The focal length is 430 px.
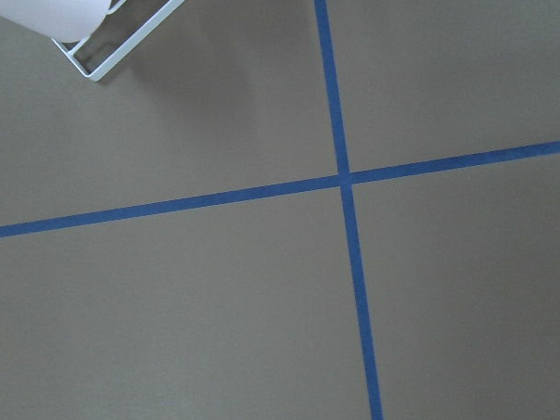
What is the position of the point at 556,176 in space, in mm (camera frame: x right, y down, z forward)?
(228, -27, 354)

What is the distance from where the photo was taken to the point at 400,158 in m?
0.364

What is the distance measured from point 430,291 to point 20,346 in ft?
1.227

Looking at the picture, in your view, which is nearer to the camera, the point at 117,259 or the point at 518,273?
the point at 518,273

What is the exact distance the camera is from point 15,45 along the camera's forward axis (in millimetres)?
388

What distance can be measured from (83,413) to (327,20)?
413 millimetres

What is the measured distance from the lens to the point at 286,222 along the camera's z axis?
0.374 metres

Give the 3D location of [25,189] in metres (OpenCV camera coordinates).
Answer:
(-0.232, -0.019, 0.392)

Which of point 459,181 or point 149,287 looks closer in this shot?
point 459,181

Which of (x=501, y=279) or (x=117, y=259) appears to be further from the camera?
(x=117, y=259)

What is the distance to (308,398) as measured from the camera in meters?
0.378

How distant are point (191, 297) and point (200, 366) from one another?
0.207 ft

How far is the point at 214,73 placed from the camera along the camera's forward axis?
374 millimetres

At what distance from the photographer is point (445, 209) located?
36.3 cm

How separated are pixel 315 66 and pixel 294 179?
0.098m

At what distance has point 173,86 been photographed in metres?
0.377

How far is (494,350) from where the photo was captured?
364 mm

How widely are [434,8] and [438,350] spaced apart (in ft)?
0.940

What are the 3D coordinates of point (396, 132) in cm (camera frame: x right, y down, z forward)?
(9.8, -6.6, 36.3)

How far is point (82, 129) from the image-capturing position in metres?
0.386

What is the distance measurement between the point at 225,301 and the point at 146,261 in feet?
0.259
